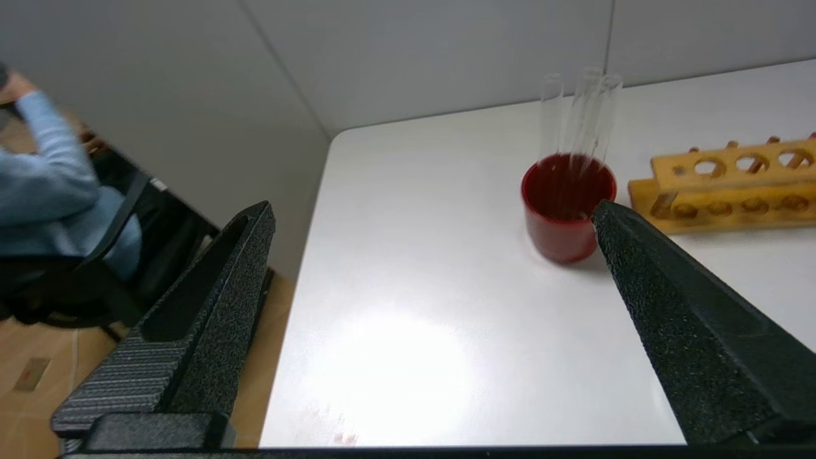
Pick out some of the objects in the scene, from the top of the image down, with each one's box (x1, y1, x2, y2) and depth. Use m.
1. wooden test tube rack: [629, 133, 816, 234], 0.328 m
2. red cup: [521, 154, 616, 264], 0.422 m

